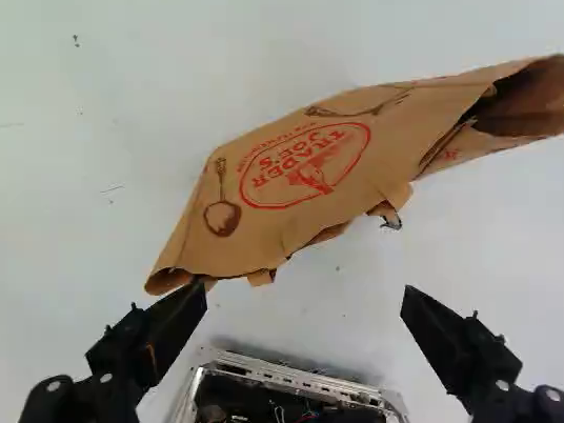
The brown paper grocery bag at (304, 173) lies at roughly 303 mm from the camera.
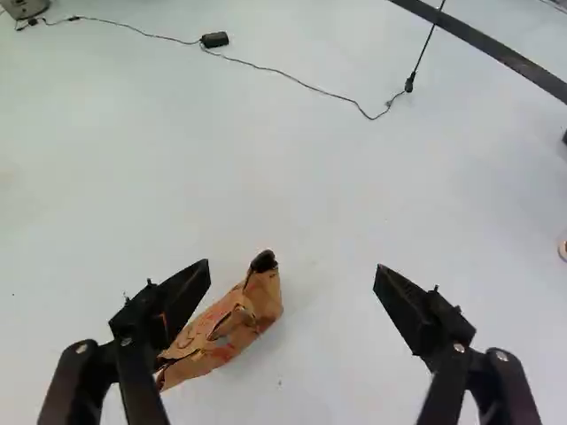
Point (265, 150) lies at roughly 1142 mm from the camera.
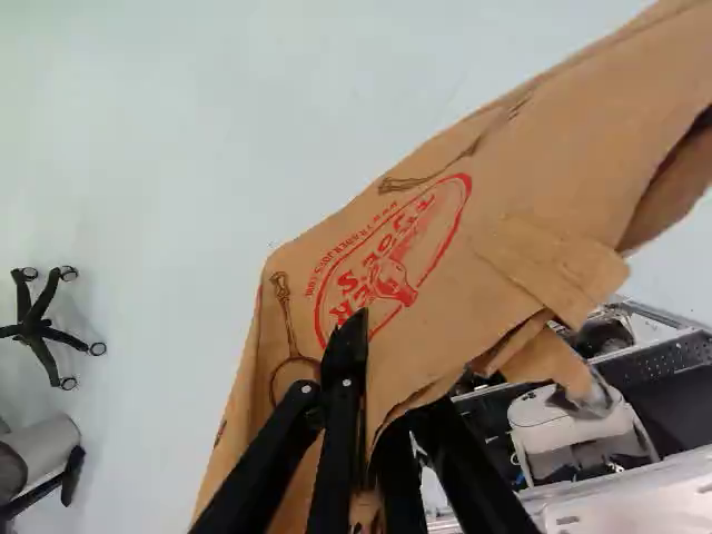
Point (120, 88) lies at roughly 1090 mm from the camera.
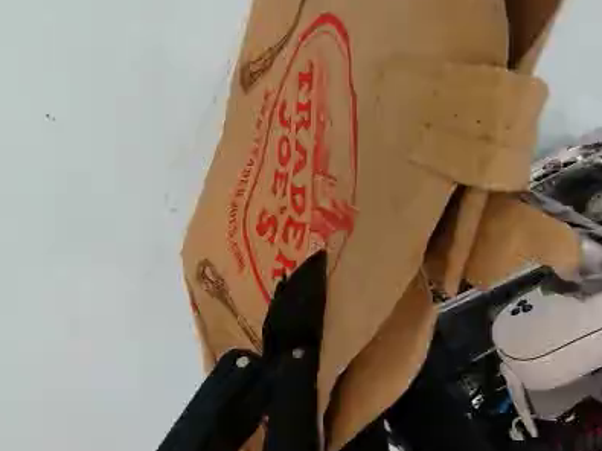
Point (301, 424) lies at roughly 108 mm from the camera.
